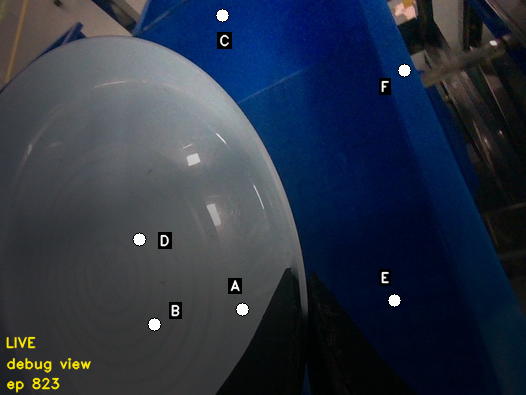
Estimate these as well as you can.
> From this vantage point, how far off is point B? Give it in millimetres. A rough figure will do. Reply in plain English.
Point B sits 126 millimetres from the camera.
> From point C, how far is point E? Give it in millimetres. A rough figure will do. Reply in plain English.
The Euclidean distance from point C to point E measures 364 millimetres.
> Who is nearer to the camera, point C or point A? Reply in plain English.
Looking at point C and point A, the camera sits closer to point A.
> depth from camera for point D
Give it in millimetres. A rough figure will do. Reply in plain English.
Seen from the camera, point D lies at a depth of 131 millimetres.
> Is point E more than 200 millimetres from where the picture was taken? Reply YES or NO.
YES
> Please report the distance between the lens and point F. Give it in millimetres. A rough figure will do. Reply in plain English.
In this image, the depth of point F is roughly 180 millimetres.
